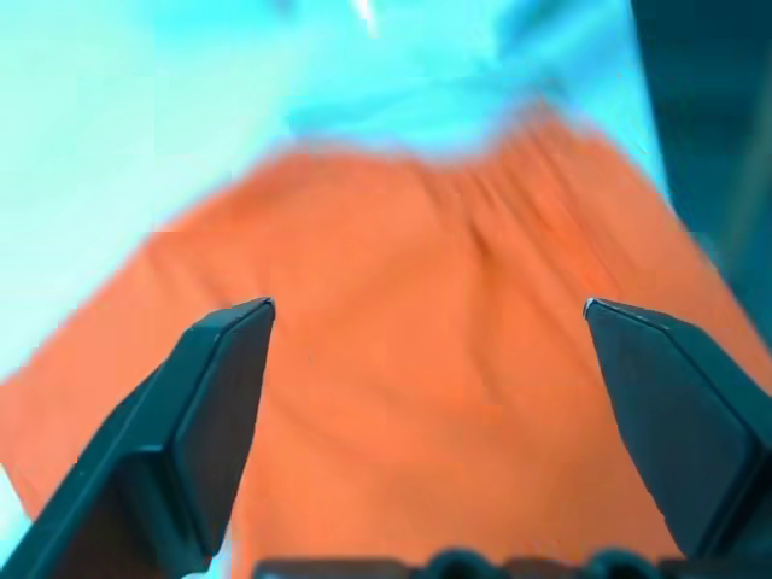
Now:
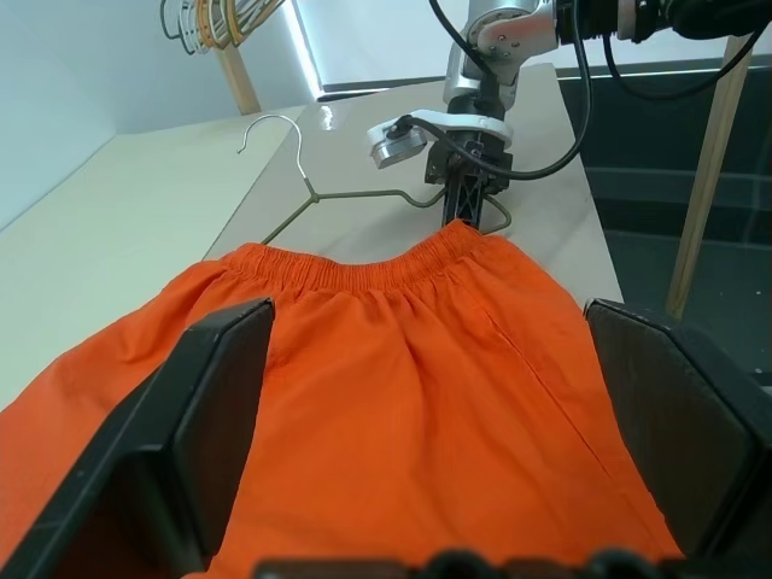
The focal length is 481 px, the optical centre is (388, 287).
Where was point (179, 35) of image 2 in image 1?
out of view
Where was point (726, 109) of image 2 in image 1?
out of view
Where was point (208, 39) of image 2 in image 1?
out of view
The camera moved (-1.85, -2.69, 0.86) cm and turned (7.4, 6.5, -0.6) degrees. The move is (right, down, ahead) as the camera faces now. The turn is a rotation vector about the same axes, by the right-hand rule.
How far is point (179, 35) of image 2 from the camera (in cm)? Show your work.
In image 1: out of view, so can't triangulate
Estimated depth ≈ 72.4 cm
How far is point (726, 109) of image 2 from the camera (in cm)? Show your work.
In image 1: out of view, so can't triangulate
Estimated depth ≈ 58.9 cm
